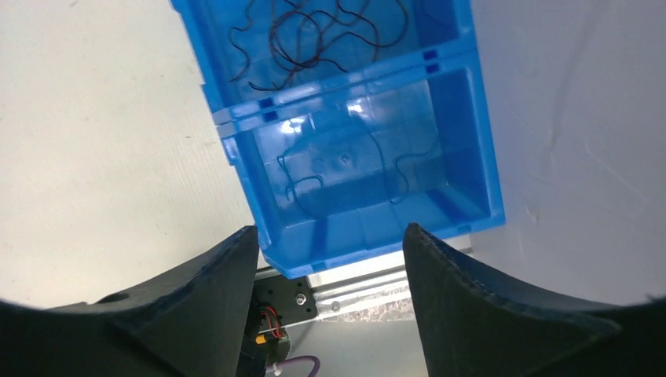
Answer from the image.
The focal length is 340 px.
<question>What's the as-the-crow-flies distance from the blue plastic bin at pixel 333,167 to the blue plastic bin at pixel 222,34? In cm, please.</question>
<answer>Best guess: 18.8 cm.</answer>
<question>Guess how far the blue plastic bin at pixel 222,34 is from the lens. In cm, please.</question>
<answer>36.0 cm.</answer>
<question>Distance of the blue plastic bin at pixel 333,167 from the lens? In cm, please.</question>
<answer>The depth is 40.1 cm.</answer>
